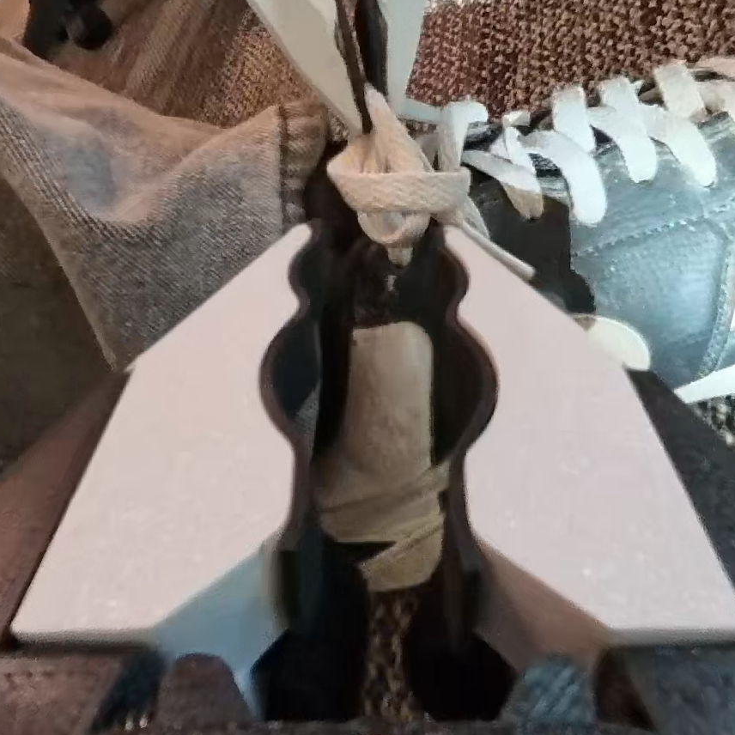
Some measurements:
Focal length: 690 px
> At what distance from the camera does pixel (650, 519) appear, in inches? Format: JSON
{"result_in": 3}
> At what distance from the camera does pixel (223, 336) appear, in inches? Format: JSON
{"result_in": 4}
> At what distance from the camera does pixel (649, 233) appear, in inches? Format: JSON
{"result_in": 6}
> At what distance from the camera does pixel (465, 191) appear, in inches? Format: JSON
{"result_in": 6}
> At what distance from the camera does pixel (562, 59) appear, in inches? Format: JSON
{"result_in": 13}
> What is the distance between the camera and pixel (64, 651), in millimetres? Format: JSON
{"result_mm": 66}
